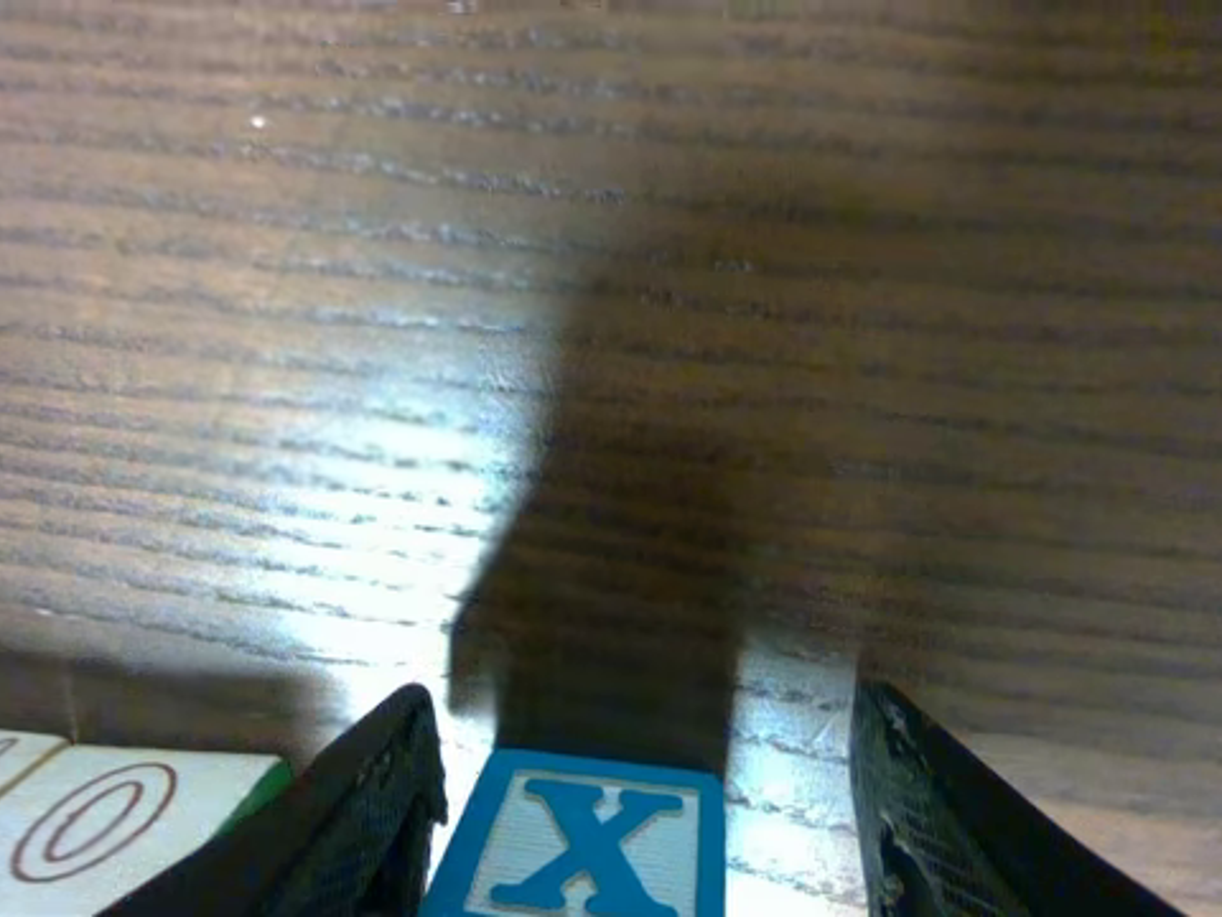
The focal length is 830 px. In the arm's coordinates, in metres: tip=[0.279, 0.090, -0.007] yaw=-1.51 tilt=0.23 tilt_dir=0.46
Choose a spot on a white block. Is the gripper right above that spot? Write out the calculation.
White block: at (113, 813)
Where the gripper would land: (632, 758)
Error right in the image ≈ -0.062 m
Error up in the image ≈ -0.009 m
Image right, in the arm's axes = (cos(yaw), sin(yaw)) = (cos(-1.51), sin(-1.51)) = (0.061, -0.998)
Image up, in the arm's axes = (-sin(yaw), cos(yaw)) = (0.998, 0.061)
Move = error right · image right + error up · image up = -0.062 · (0.061, -0.998) + (-0.009) · (0.998, 0.061) = (-0.013, 0.061) m
Target = tip + move = (0.279, 0.090) + (-0.013, 0.061) = (0.266, 0.151) m
Distance to move = √((-0.013)² + 0.061²) = 0.062 m
Lined up (within 0.02 m)? 0.062 ≥ 0.02, so no
